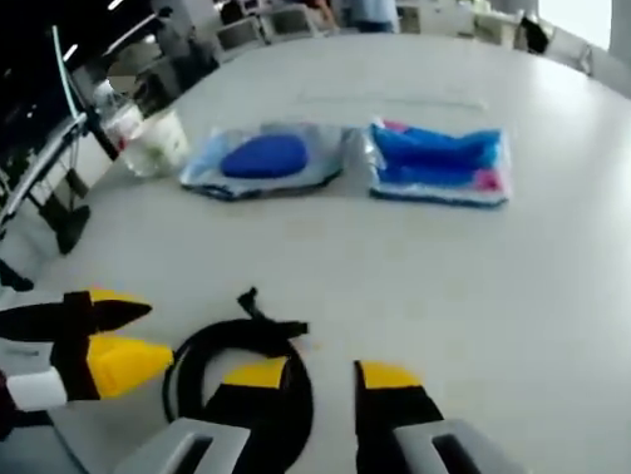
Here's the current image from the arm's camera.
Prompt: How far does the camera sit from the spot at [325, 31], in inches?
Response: ~71.7 inches.

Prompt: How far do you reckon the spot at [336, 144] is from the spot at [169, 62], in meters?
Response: ~3.763 meters.

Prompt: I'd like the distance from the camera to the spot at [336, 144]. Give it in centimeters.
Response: ~27.5 centimeters.

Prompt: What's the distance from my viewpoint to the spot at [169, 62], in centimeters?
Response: ~257.1 centimeters.

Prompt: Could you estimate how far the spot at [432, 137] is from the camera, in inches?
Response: ~10.1 inches.

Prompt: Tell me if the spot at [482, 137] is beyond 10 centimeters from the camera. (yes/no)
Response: Yes.

